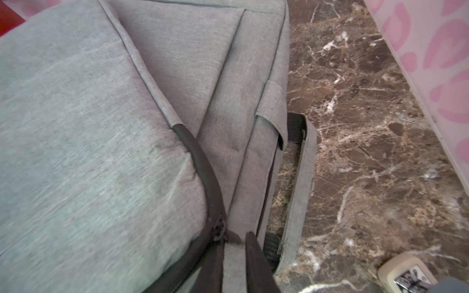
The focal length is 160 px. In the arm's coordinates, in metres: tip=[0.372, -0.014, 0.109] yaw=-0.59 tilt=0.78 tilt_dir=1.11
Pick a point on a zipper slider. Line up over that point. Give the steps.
Zipper slider: at (218, 229)
Spot straight below the gripper: (239, 230)
Gap right in the image ≈ -0.006 m
Gap up in the image ≈ 0.007 m
Image right, in the arm's axes = (cos(yaw), sin(yaw)) = (cos(-0.59), sin(-0.59)) = (0.831, -0.556)
Image up, in the arm's axes = (-sin(yaw), cos(yaw)) = (0.556, 0.831)
Move = gap right × image right + gap up × image up = -0.006 × (0.831, -0.556) + 0.007 × (0.556, 0.831) = (-0.001, 0.009) m
New position = tip + move = (0.372, -0.014) + (-0.001, 0.009) = (0.371, -0.005) m
Distance to move = √((-0.001)² + 0.009²) = 0.009 m
Lined up before the move (within 0.02 m)? 0.009 < 0.02, so yes
